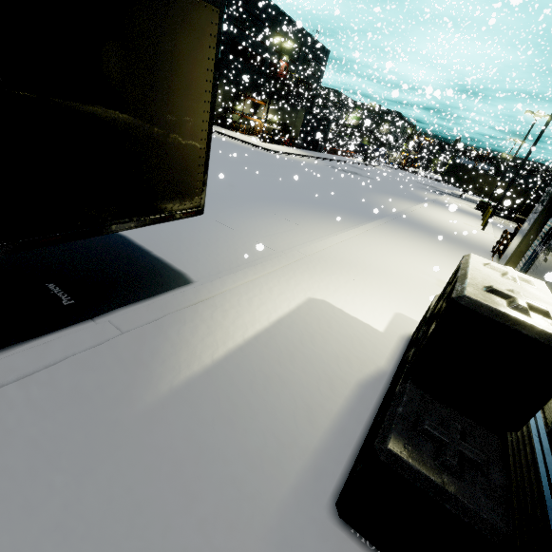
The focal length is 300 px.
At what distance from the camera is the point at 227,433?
3018 millimetres

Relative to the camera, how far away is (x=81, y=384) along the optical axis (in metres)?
3.09

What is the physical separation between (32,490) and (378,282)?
23.1 feet

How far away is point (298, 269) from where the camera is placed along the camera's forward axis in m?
7.00

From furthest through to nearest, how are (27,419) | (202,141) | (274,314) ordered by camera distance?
(274,314)
(202,141)
(27,419)

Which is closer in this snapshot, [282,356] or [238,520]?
[238,520]

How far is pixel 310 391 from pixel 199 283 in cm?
299

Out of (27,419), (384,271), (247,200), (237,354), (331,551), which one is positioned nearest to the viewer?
(331,551)

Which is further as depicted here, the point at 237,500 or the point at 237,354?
the point at 237,354

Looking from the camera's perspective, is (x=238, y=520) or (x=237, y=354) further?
(x=237, y=354)

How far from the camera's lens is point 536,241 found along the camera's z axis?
20.4 ft

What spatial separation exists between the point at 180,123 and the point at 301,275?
12.5 ft

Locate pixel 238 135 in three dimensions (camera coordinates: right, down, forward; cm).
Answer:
(-433, -1645, 3616)

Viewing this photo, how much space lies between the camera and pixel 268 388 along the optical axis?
12.1 feet

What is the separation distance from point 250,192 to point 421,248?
7.52 m

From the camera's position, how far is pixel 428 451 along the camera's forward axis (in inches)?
89.6

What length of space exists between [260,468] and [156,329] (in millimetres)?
2220

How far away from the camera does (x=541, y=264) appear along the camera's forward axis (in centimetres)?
564

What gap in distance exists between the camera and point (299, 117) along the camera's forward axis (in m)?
41.1

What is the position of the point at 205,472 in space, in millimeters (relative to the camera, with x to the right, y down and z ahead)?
(-618, 1734, 2636)

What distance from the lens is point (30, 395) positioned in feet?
9.35

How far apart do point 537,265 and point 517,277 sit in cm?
327

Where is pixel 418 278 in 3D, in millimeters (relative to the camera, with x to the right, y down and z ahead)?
(4050, 90, 8601)
